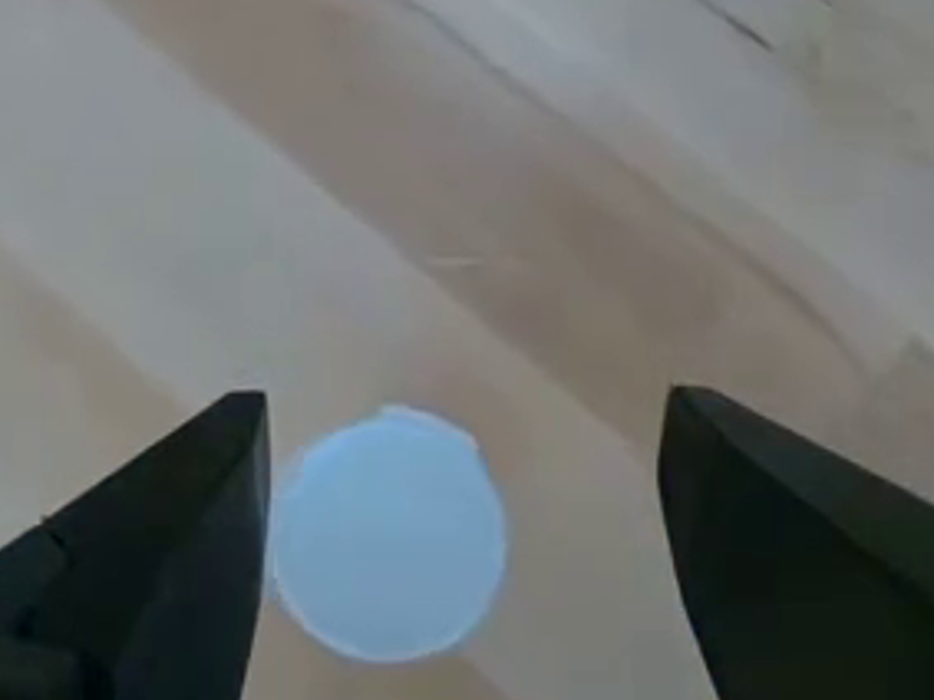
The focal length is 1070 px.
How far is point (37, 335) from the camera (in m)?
0.189
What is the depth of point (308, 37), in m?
0.189
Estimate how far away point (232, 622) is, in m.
0.088
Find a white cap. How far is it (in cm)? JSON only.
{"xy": [391, 533], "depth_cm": 11.8}
